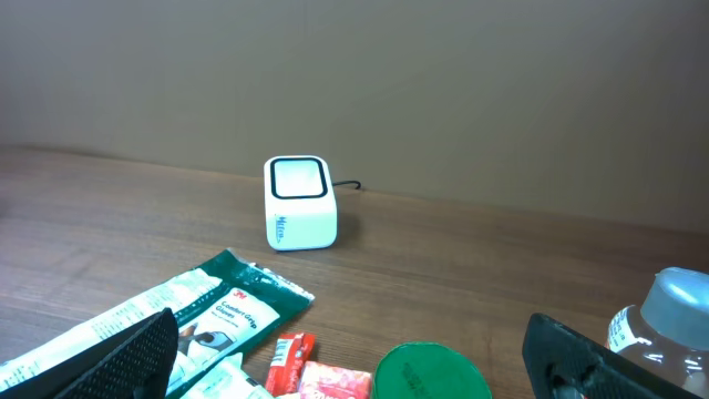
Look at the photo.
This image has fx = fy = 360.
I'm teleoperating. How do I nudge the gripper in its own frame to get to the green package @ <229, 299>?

The gripper should go 12.2 cm to the left, 16.8 cm down and 20.9 cm forward.

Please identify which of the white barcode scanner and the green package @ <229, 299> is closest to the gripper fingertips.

That would be the green package.

